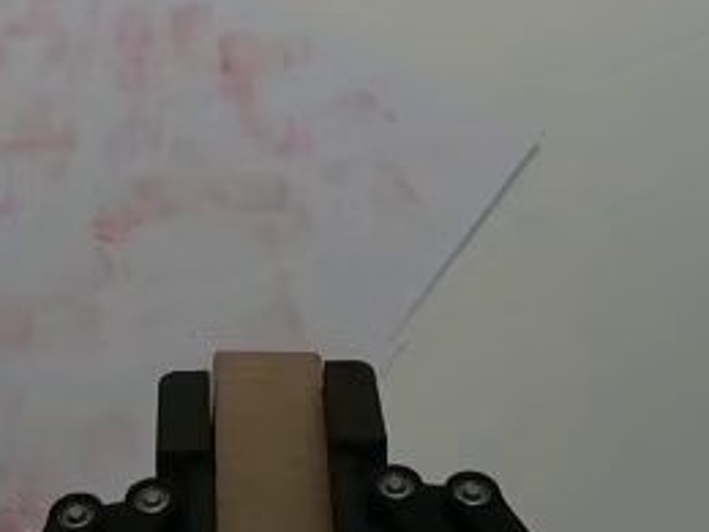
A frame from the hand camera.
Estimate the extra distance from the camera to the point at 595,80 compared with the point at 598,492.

Just about 87 millimetres.

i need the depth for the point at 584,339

Looks like 294 millimetres.

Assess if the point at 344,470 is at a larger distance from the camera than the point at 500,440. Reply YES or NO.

NO

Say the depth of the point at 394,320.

The point at 394,320 sits about 285 millimetres away.

